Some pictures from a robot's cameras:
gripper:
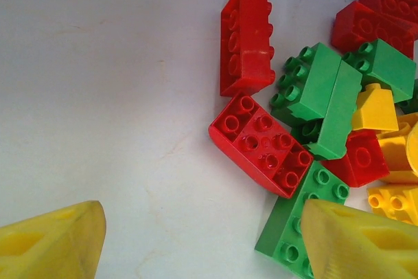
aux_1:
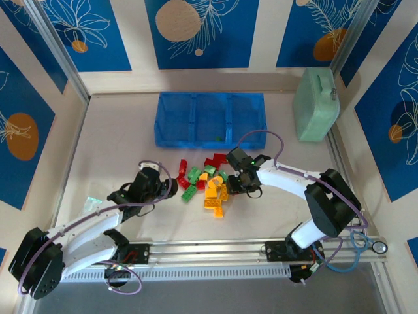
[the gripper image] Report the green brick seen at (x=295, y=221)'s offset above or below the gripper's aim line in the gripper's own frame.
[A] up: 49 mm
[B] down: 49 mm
[B]

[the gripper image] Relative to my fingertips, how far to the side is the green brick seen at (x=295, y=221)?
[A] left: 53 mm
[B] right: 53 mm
[B]

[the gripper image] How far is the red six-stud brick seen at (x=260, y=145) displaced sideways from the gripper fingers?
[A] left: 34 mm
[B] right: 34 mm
[B]

